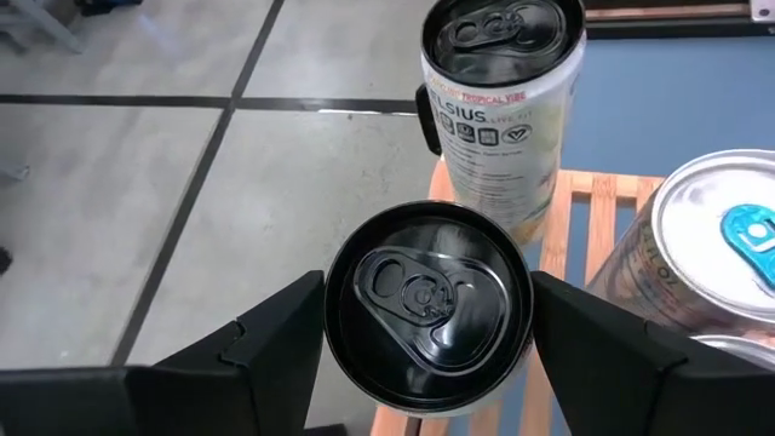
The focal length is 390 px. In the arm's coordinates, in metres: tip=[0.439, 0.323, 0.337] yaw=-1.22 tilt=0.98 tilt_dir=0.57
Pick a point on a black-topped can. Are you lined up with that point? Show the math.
Black-topped can: at (426, 300)
Where the gripper would land if it went straight down: (427, 290)
Error right in the picture ≈ 0.002 m
Error up in the picture ≈ -0.008 m
Picture right, in the arm's axes = (cos(yaw), sin(yaw)) = (cos(-1.22), sin(-1.22)) = (0.344, -0.939)
Picture up, in the arm's axes = (-sin(yaw), cos(yaw)) = (0.939, 0.344)
Move = error right × picture right + error up × picture up = 0.002 × (0.344, -0.939) + (-0.008) × (0.939, 0.344) = (-0.007, -0.005) m
Goal = tip + move = (0.439, 0.323) + (-0.007, -0.005) = (0.432, 0.318) m
Distance to move = √((-0.007)² + (-0.005)²) = 0.009 m
Lined up (within 0.02 m)? 0.009 < 0.02, so yes
